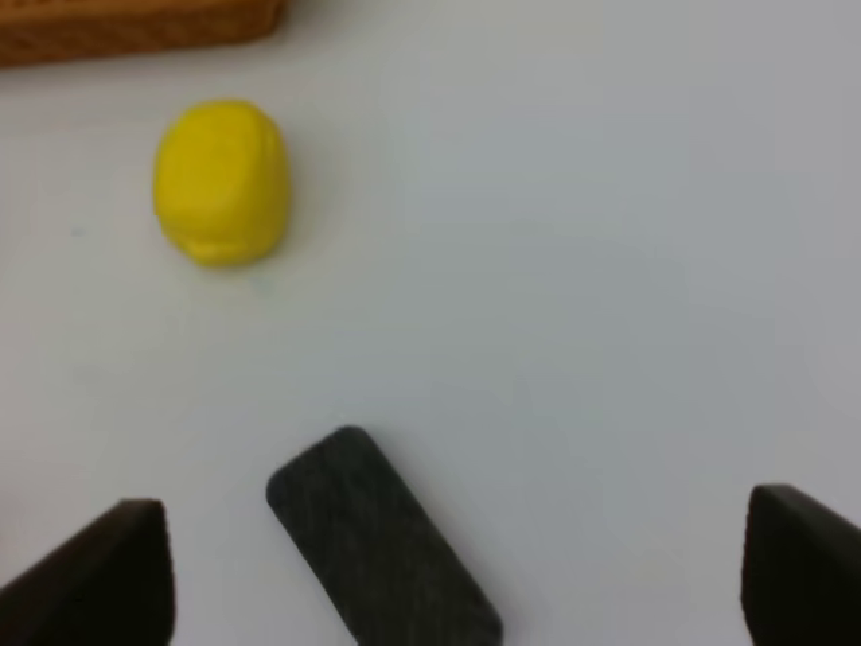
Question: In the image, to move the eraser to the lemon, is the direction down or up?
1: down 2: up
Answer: 2

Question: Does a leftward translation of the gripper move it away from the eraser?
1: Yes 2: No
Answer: 2

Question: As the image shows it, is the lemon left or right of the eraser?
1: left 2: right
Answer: 1

